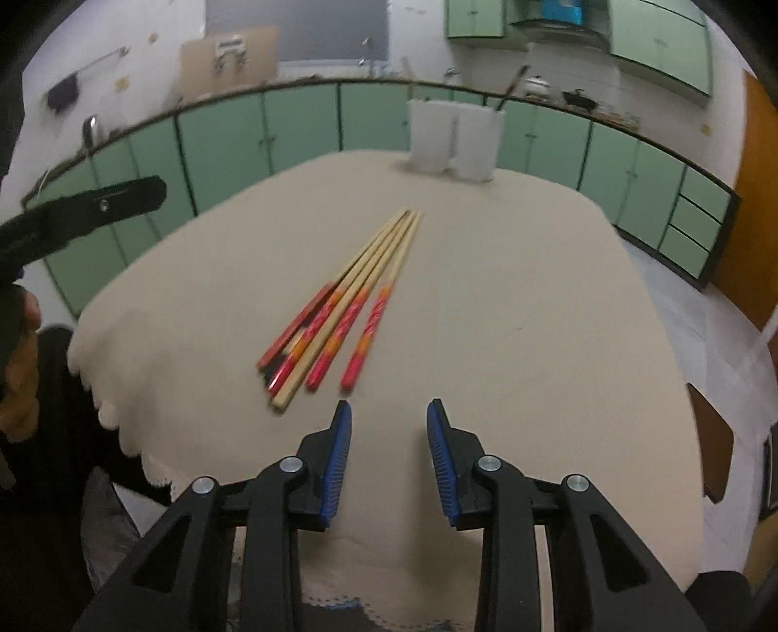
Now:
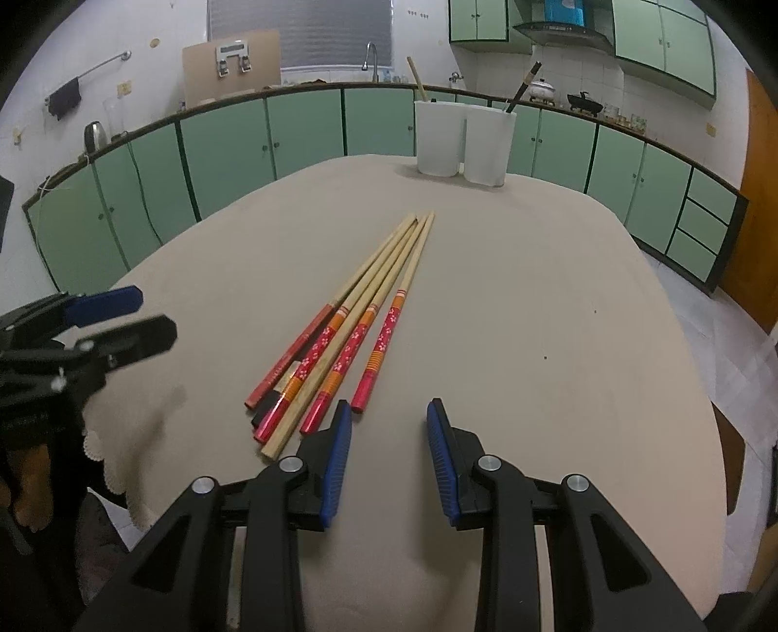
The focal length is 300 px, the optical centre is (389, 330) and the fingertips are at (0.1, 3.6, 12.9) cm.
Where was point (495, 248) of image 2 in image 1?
[479, 240]
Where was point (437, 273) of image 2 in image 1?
[424, 262]
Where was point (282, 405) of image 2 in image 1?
[289, 364]
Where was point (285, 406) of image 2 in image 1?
[293, 365]
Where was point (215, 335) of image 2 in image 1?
[225, 312]
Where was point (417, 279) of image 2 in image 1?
[407, 268]
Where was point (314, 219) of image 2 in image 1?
[312, 213]
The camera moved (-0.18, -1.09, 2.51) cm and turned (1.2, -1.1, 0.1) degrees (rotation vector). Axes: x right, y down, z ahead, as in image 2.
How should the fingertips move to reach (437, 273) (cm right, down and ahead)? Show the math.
In image 1: (424, 262)
Lens distortion: small
With the camera's turn undone = (424, 262) rotated by (-1.2, 1.1, -0.1) degrees = (430, 268)
Shift in x = 430 - 437 = -7 px, too small to triangulate
Estimated depth ~ 21.8 cm
Right of the camera = (x - centre x) * depth / focal length = (437 - 389) * 21.8 / 300 = 3.5 cm
Down from the camera = (y - centre y) * depth / focal length = (273 - 330) * 21.8 / 300 = -4.1 cm
Offset = (right, down, depth) - fingertips = (3.5, -4.1, 21.8) - (0.1, 3.6, 12.9) = (3.4, -7.7, 8.9) cm
Is that point where the fingertips would close? no
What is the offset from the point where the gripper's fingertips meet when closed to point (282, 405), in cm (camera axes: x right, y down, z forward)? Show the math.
In image 1: (289, 364)
Lens distortion: too large to triangulate
Estimated depth ~ 12.8 cm
Right of the camera ~ -4.9 cm
Down from the camera ~ 3.4 cm
Offset = (right, down, depth) - fingertips = (-4.9, 3.4, 12.8) - (0.1, 3.6, 12.9) = (-5.0, -0.2, -0.1) cm
Is that point where the fingertips would close? no
